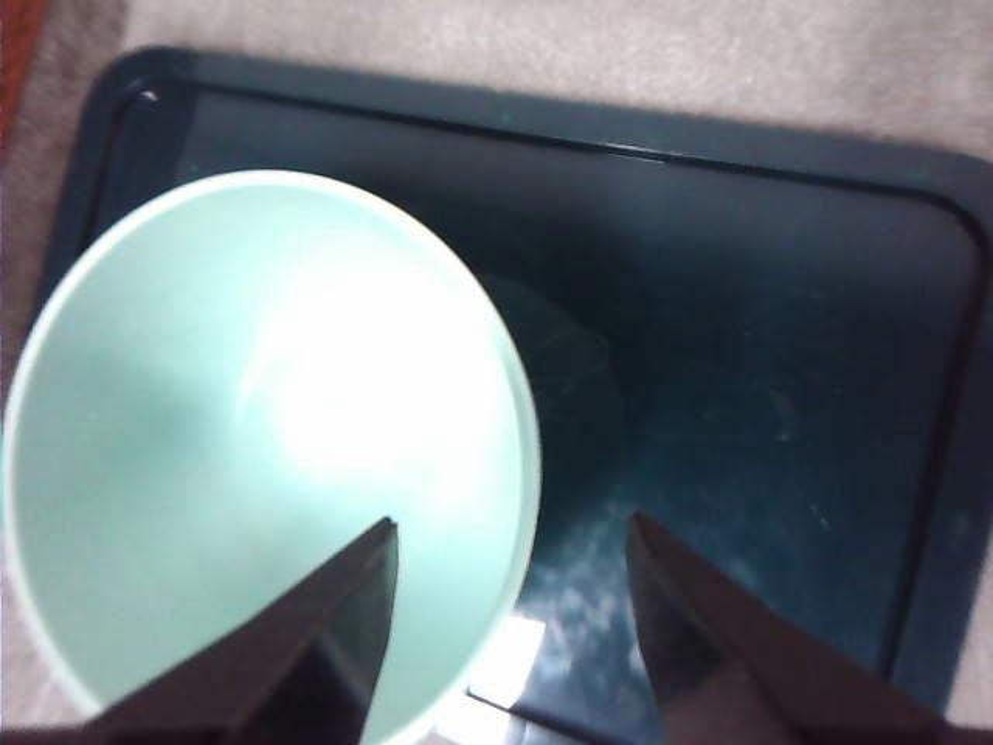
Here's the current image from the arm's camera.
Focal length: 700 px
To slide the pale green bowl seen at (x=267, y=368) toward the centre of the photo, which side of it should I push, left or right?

Left.

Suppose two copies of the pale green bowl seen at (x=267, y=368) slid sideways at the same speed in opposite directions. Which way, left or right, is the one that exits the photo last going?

Right.

